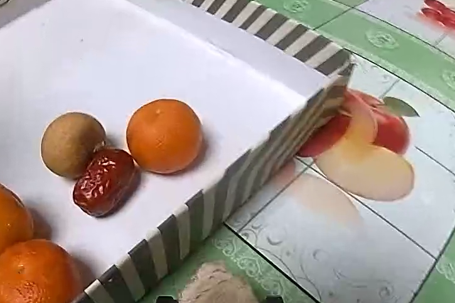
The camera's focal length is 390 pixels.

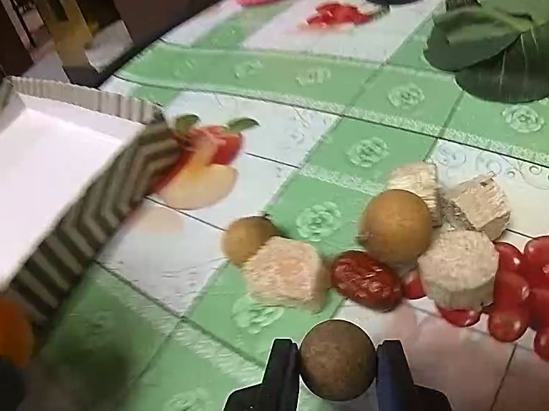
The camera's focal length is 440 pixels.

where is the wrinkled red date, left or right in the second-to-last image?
Left.
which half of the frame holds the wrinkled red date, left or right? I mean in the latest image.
Right.
